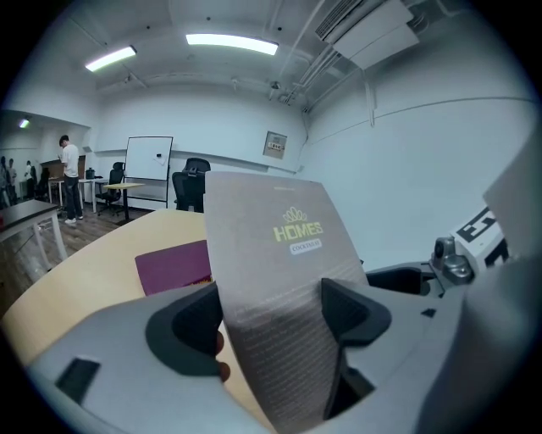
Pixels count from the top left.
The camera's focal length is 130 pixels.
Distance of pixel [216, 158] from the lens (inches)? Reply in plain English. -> Seen from the camera, pixel [216, 158] lies at a depth of 96.6 in.
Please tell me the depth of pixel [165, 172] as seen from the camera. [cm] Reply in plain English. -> Along the camera's viewing axis, pixel [165, 172] is 204.9 cm out.
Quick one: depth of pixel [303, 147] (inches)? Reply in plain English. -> Pixel [303, 147] appears at a camera distance of 105.9 in.
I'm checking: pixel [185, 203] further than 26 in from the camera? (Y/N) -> Y
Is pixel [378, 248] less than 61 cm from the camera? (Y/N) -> N
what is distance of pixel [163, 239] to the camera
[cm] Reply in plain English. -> From where the picture was taken, pixel [163, 239] is about 38.9 cm away.
